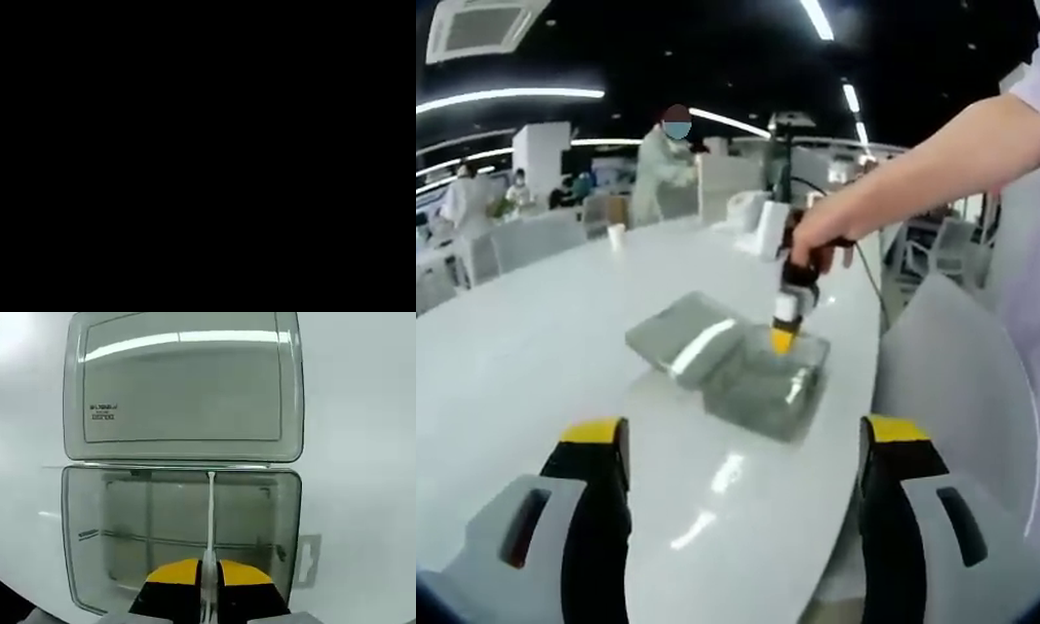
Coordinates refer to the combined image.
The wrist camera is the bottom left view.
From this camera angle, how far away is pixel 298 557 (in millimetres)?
118

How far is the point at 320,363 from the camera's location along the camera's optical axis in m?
0.164

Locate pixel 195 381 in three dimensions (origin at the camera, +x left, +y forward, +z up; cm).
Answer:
(0.7, 12.8, 5.5)

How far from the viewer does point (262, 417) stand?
0.419ft

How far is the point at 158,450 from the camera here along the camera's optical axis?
13.9 centimetres

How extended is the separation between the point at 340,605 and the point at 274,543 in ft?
0.337

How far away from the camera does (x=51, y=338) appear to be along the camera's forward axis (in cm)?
20.7

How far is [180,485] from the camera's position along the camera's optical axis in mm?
169

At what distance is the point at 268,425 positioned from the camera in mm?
128

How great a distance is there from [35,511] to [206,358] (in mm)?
240

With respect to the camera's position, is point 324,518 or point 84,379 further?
point 324,518

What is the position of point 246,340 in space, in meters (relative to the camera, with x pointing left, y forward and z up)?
(-0.025, 0.118, 0.080)

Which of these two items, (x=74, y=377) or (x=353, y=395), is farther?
(x=353, y=395)

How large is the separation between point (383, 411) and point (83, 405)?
265mm

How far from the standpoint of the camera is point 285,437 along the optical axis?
0.417ft

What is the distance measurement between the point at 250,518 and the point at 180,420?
0.296 feet

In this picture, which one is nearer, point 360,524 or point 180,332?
point 180,332
